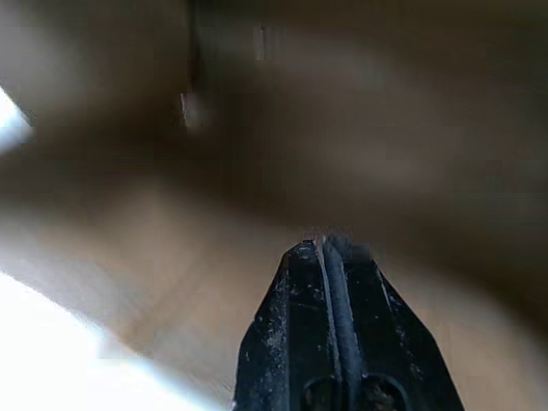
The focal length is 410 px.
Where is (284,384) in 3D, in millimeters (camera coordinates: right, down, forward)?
(2, 25, 57)

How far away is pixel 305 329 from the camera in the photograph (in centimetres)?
6.5

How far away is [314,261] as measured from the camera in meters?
0.08

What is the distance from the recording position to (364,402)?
0.06 meters

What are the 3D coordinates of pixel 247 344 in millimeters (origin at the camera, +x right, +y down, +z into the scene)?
(-4, 22, 66)

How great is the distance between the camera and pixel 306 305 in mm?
69

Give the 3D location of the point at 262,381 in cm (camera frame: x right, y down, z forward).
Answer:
(-0.2, 2.5, 5.8)

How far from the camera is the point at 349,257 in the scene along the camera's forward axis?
0.08 m

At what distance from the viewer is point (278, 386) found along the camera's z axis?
57 mm

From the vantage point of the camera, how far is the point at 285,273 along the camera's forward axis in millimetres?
78

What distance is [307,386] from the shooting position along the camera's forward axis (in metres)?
0.06

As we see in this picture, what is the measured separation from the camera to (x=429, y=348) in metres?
0.06
